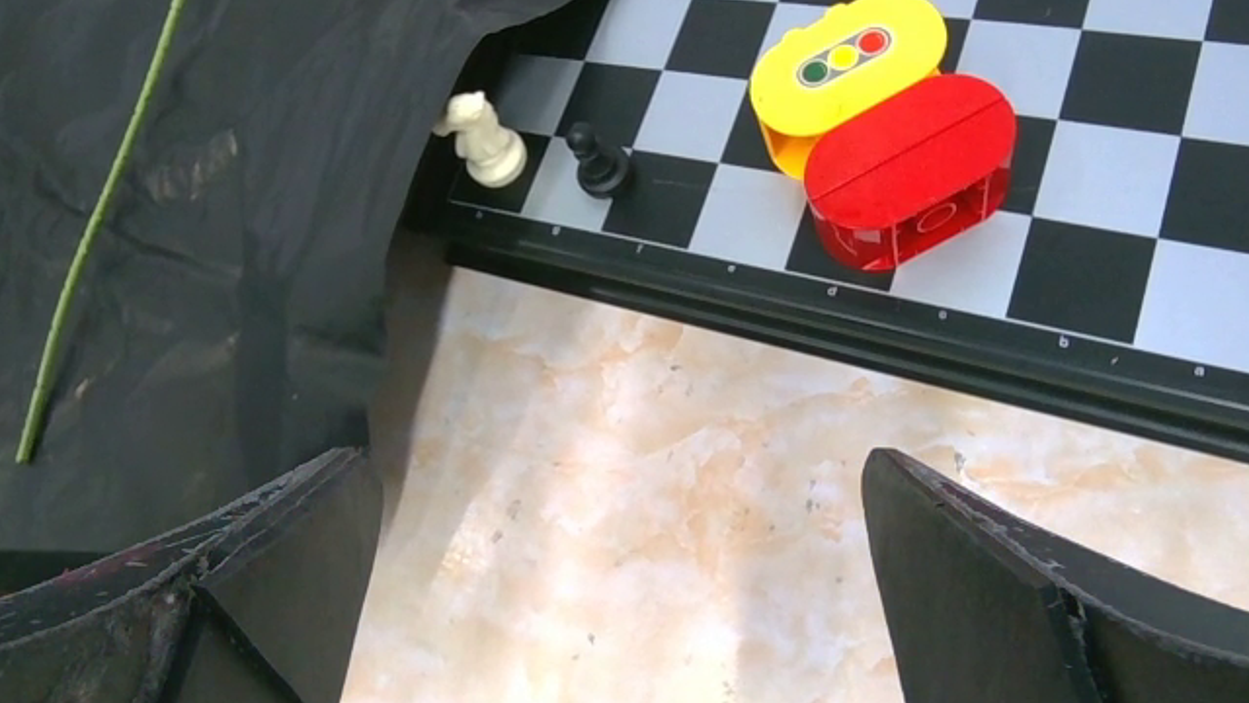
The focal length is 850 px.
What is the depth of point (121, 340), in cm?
42.4
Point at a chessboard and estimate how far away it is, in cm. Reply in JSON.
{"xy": [1138, 305], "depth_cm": 24.9}
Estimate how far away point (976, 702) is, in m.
0.100
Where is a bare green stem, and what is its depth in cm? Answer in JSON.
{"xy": [30, 426], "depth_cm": 42.1}
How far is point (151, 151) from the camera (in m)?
0.455
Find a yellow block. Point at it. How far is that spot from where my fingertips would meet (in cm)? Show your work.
Where the fingertips would meet: at (614, 466), depth ≈ 14.9 cm
Yellow block: at (851, 59), depth ≈ 26.7 cm
Forward = object depth - fingertip depth = 26.7 - 14.9 = 11.8 cm
Right of the fingertips ≈ 7.2 cm
Down from the fingertips ≈ -11.2 cm
Distance = √(forward² + right² + down²) = √(11.8² + 7.2² + (-11.2)²) = 17.8 cm
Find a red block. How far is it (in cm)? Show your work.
Location: (908, 166)
Opposite edges: (815, 222), (1014, 118)
Apparent size = √((1014 - 815)² + (222 - 118)²) = 225 px
Physical size ≈ 6.4 cm
Distance from the camera = focal length × physical size / apparent size = 850 × 6.4 / 225 = 24.2 cm
